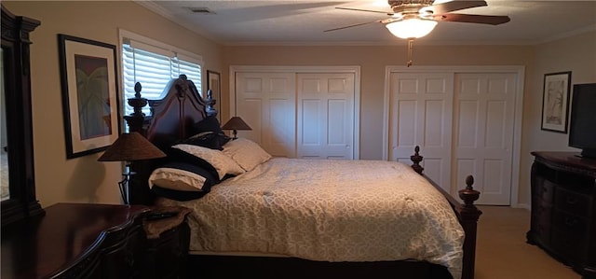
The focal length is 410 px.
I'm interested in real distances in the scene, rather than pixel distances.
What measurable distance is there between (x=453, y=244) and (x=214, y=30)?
3329mm

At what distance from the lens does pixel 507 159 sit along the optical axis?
5668 mm

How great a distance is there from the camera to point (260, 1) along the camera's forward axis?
321 cm

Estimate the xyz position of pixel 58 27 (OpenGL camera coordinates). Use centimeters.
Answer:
(-133, 62, -228)

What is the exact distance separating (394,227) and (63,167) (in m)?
2.01

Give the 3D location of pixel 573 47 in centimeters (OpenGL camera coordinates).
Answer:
(312, 104, -465)

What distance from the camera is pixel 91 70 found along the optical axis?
257cm

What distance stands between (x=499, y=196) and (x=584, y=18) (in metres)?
2.73

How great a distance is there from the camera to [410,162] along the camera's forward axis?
5.76 m

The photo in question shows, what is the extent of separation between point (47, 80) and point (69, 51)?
0.25m

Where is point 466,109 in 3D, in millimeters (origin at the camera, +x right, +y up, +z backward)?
(2300, 408, -5621)

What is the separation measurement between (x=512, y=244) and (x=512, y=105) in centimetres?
217

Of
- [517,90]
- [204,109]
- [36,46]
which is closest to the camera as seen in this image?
[36,46]

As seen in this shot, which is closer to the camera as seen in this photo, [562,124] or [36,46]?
[36,46]

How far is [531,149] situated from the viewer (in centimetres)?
552

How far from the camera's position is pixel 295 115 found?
18.8 ft

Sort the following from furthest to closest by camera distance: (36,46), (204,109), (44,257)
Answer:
(204,109) > (36,46) > (44,257)

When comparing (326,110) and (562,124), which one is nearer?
(562,124)

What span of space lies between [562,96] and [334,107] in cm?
274

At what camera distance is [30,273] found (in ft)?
4.12

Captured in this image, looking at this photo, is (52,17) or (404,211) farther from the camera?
(404,211)

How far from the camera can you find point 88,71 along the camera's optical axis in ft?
8.33

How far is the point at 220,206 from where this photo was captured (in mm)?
2734
